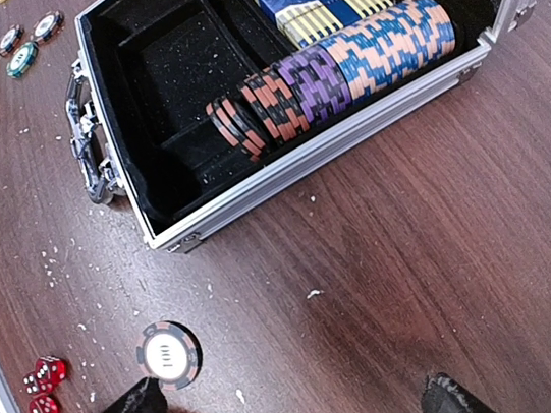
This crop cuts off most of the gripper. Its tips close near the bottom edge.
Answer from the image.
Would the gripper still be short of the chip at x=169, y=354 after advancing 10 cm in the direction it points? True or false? False
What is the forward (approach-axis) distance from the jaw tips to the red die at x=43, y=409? About 3.6 cm
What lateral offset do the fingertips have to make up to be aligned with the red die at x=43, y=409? 16.8 cm left
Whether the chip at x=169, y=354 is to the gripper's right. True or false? False
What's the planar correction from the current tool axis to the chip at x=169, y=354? 6.8 cm left / 5.3 cm down
